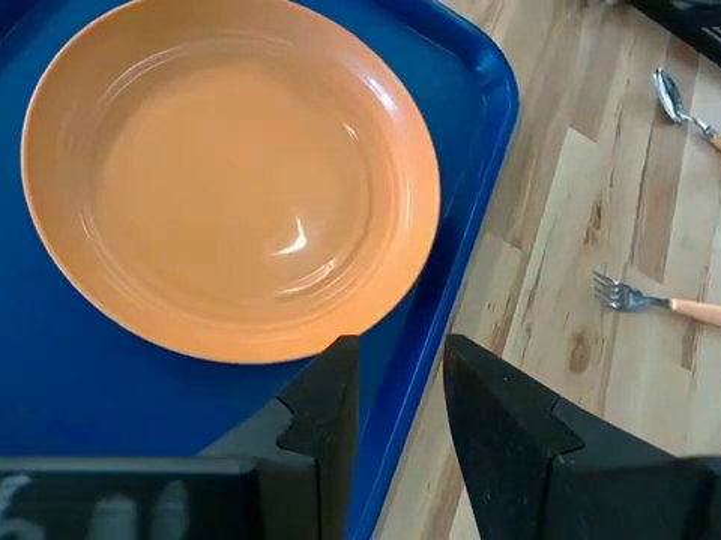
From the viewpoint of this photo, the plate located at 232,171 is 32.4cm away.
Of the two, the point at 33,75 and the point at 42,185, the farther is the point at 33,75.
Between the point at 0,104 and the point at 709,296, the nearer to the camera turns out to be the point at 0,104.
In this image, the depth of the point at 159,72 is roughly 32.0cm.
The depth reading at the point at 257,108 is 34.1cm.
